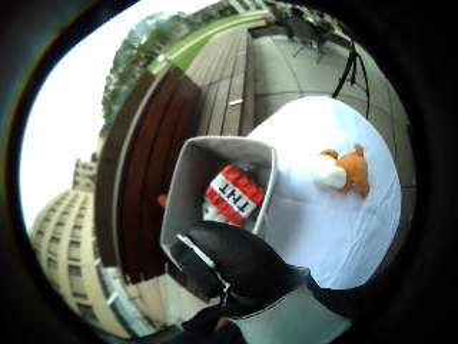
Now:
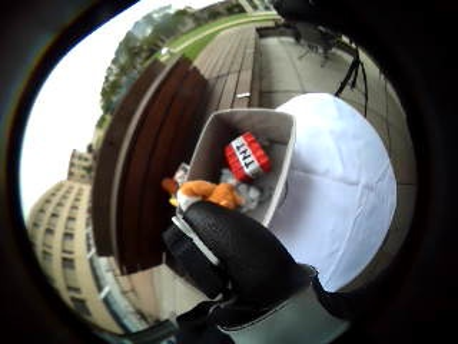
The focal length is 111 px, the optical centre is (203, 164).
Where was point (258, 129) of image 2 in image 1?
[238, 155]
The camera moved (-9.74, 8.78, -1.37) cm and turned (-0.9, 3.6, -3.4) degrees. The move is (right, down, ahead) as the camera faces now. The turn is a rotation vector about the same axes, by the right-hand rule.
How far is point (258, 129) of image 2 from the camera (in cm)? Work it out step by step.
Same point in image 1: (238, 155)
Lens distortion: too large to triangulate
Depth ≈ 34.2 cm
